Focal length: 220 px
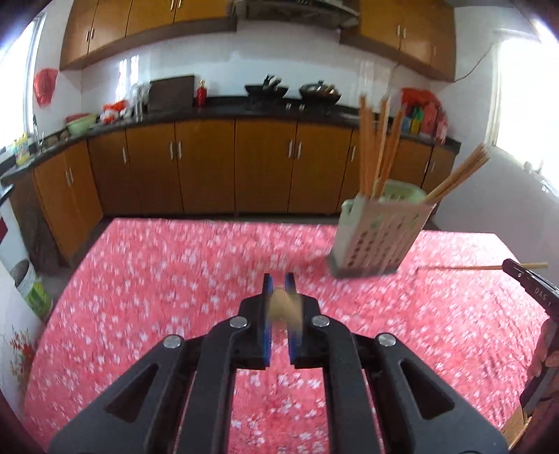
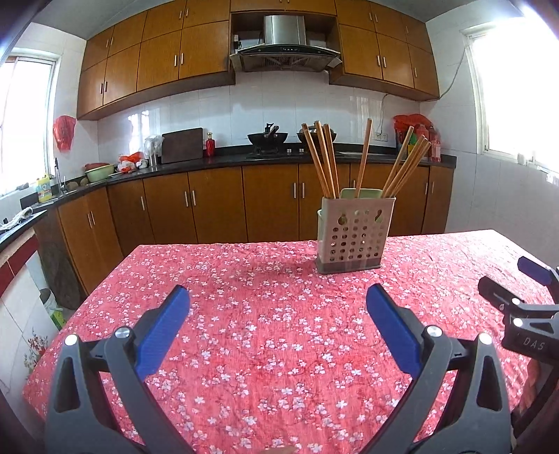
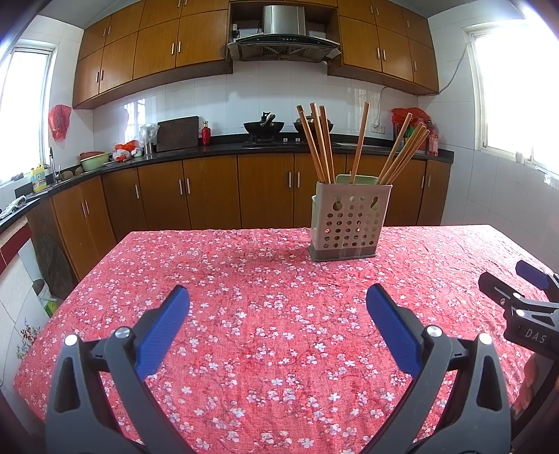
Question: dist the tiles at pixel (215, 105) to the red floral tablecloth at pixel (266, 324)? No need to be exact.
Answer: 2.0 m

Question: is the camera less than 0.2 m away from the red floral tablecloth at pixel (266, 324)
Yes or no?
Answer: no

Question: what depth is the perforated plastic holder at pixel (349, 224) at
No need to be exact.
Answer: 0.4 m

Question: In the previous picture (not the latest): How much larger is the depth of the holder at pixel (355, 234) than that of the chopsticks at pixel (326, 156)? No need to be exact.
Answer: 0.1 m

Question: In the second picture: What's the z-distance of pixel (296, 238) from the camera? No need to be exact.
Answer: 1.6 m

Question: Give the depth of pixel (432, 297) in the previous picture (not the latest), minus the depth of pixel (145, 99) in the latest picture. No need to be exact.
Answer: -1.3 m

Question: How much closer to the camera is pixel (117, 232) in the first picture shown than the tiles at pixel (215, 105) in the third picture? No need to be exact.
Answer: 1.3 m

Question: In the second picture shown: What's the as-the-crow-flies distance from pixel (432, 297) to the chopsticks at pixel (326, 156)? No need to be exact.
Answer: 0.3 m

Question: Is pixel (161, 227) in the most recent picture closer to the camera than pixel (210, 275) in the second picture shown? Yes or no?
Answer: no

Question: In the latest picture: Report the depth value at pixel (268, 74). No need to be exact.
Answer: 1.6 m

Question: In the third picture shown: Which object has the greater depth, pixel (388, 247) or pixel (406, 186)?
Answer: pixel (406, 186)

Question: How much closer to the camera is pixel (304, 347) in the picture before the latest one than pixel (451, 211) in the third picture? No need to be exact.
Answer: 1.4 m

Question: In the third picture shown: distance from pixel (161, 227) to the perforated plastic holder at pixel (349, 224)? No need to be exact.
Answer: 1.5 m

